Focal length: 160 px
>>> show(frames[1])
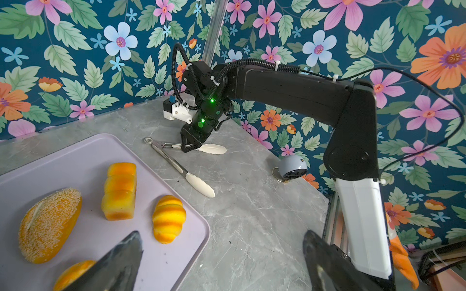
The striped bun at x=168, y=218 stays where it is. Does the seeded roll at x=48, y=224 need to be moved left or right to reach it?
right
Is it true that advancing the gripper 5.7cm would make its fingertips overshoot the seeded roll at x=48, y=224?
No.
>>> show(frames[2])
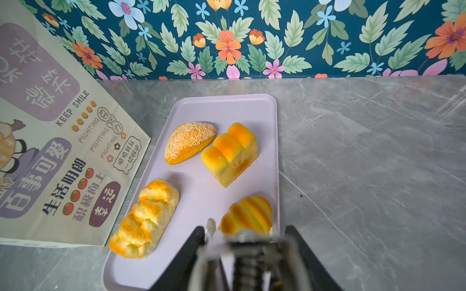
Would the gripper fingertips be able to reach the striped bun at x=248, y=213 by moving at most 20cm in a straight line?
Yes.
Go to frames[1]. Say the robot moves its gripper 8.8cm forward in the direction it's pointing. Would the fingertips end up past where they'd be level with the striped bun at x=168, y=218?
No.
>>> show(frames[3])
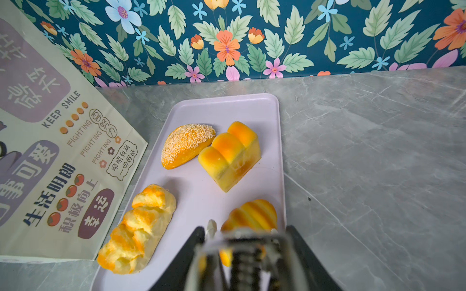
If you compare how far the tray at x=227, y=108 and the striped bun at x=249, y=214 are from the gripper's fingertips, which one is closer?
striped bun
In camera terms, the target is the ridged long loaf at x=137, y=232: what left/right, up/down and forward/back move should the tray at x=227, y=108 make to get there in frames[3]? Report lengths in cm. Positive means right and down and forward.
-10.5, 19.0, -17.7
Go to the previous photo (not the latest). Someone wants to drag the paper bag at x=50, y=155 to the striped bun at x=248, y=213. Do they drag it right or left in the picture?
right
